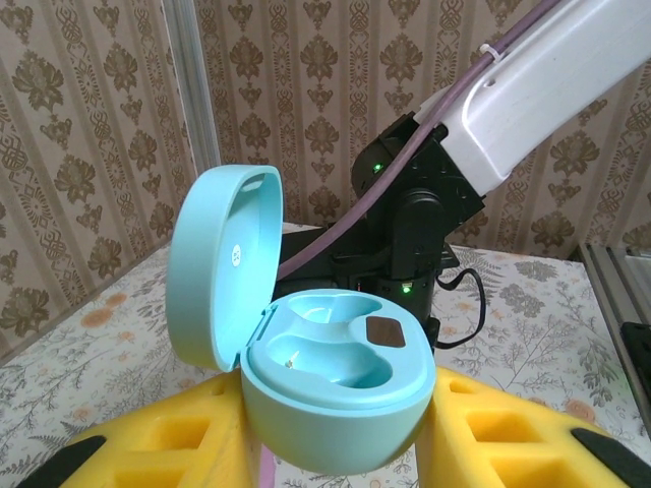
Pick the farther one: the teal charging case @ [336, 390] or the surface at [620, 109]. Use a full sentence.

Comparing how far the teal charging case @ [336, 390] and the surface at [620, 109] are from the camera, the farther is the surface at [620, 109].

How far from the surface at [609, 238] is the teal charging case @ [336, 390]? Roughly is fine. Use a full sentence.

In the real scene, the teal charging case @ [336, 390] and the surface at [609, 238] are separated by 76 centimeters, point to point.

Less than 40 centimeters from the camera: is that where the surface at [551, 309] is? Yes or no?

no

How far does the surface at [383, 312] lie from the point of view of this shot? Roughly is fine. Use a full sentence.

Relative to the camera, the surface at [383, 312] sits at a depth of 10 centimeters.

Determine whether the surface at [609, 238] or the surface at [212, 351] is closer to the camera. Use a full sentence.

Of the two, the surface at [609, 238] and the surface at [212, 351], the one nearest the camera is the surface at [212, 351].

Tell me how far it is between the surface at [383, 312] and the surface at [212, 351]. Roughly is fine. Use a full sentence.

The distance from the surface at [383, 312] to the surface at [212, 351] is 5 centimeters.

